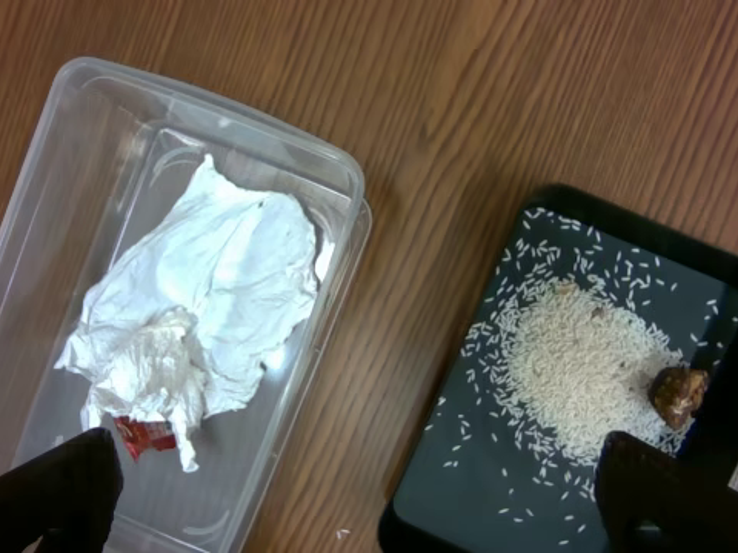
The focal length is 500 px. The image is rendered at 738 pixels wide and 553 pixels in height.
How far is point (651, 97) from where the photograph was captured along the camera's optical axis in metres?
0.354

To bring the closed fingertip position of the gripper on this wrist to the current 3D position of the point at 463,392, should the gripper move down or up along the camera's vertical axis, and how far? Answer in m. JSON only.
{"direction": "down", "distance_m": 0.049}

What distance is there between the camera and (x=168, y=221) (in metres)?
0.356

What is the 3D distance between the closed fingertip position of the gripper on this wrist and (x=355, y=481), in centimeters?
30.3

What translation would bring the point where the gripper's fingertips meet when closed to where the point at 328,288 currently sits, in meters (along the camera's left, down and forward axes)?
(0.026, -0.026, 0.256)

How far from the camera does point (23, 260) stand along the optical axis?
11.72 inches

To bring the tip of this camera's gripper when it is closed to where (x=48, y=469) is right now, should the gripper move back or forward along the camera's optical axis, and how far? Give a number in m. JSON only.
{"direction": "back", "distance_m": 0.021}

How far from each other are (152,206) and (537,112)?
11.49 inches

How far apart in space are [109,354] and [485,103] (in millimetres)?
311

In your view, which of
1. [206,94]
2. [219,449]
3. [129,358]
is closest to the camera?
[206,94]

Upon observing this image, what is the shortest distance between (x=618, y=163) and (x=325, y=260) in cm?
21.9

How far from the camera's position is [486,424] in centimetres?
36.1

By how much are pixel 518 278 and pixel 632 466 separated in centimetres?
28.3

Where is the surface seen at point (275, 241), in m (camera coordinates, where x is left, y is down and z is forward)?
(0.067, -0.025, 0.357)

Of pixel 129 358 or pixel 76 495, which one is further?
pixel 129 358

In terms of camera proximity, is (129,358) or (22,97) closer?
(129,358)

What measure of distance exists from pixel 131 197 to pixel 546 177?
0.308 metres

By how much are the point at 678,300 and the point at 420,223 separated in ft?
0.613

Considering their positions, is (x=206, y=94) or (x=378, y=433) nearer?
(x=206, y=94)

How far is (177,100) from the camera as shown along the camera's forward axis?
285mm

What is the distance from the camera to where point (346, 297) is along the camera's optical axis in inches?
14.59

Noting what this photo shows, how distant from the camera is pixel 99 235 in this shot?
1.221 feet

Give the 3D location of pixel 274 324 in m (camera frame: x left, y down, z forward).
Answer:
(0.068, 0.035, 0.357)

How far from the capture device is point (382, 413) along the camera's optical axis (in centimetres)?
37.1

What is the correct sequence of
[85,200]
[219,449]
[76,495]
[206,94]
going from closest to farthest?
[76,495]
[206,94]
[85,200]
[219,449]

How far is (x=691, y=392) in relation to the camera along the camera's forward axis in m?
0.330

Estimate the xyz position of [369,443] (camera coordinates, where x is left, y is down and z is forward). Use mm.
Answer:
(0, 124, 372)
